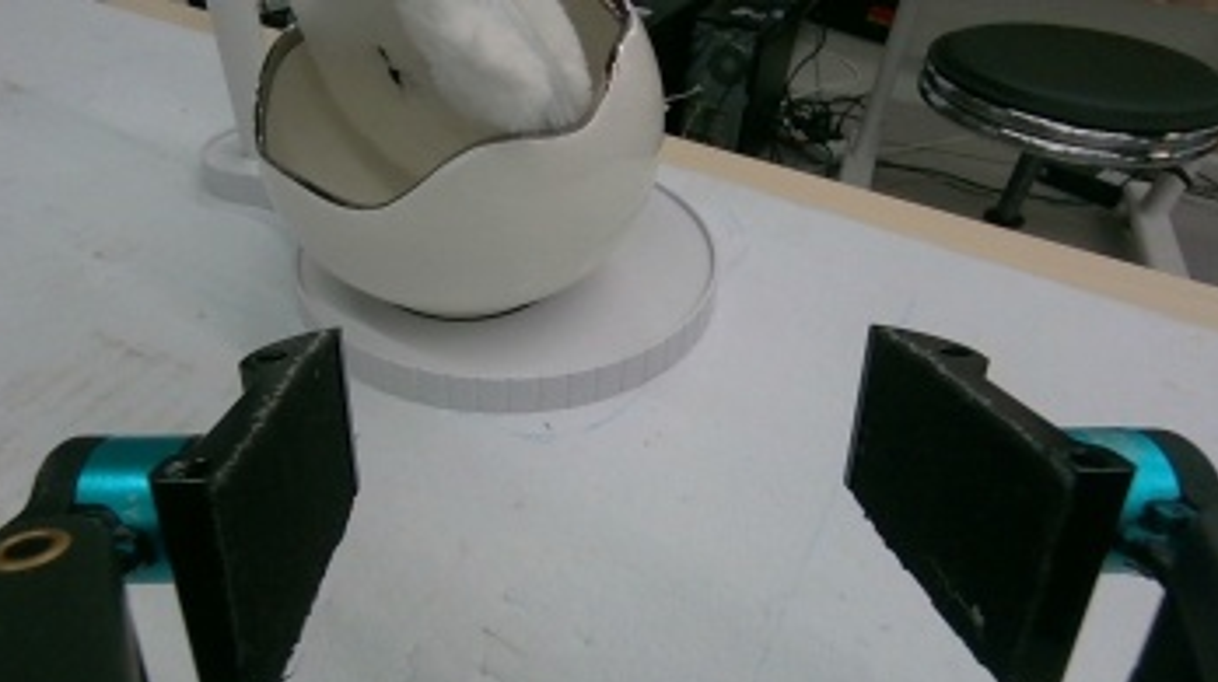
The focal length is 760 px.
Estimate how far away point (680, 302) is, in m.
0.28
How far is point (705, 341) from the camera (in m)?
0.29
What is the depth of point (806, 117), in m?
1.90
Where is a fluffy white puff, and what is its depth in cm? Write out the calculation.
Position in the image: (498, 47)
Endpoints: (428, 66), (586, 66)
Apparent size = 586 - 428 = 158 px
Physical size ≈ 4.1 cm
Distance = focal length × physical size / apparent size = 760 × 4.1 / 158 = 19.7 cm
